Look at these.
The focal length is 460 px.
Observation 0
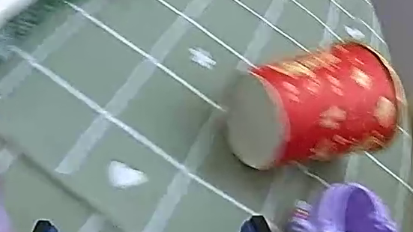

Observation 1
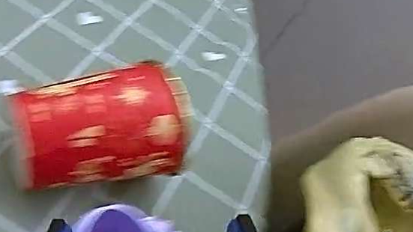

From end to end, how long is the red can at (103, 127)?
8.9 centimetres
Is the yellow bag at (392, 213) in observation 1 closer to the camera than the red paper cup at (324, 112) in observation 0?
nope
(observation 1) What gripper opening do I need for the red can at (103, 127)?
5.7 centimetres
